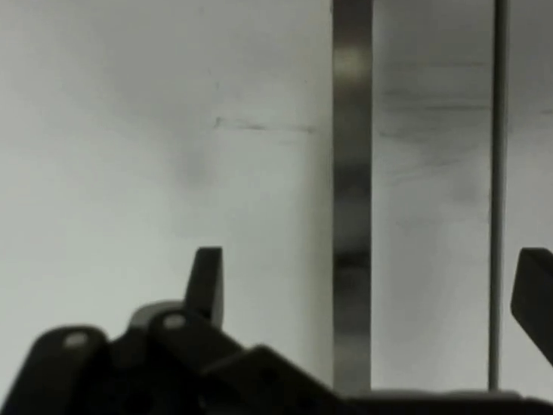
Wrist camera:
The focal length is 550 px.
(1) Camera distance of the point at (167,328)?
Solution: Approximately 11.2 cm.
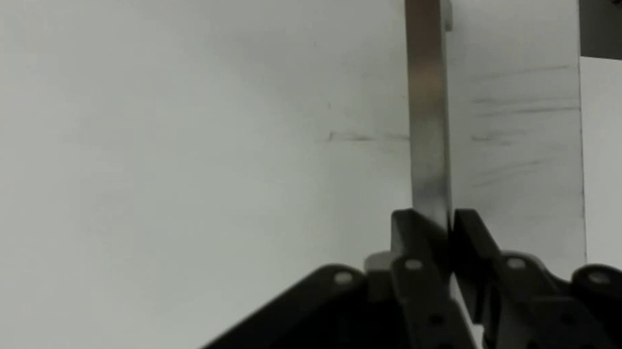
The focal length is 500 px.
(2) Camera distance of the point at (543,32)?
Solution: Approximately 19.3 cm.
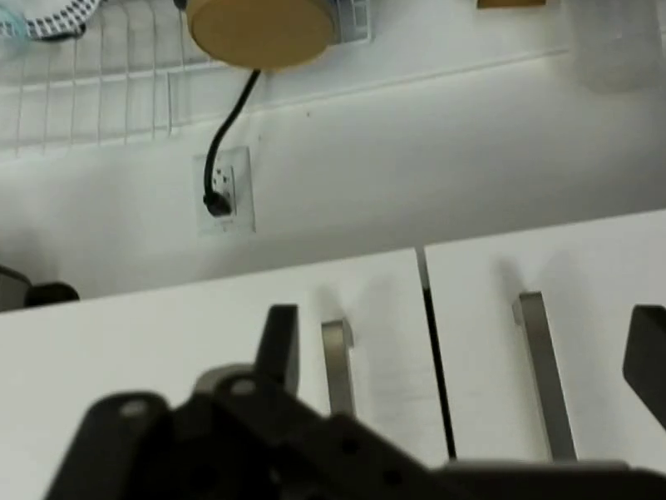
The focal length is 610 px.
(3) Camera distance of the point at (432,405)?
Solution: Approximately 34.4 cm.
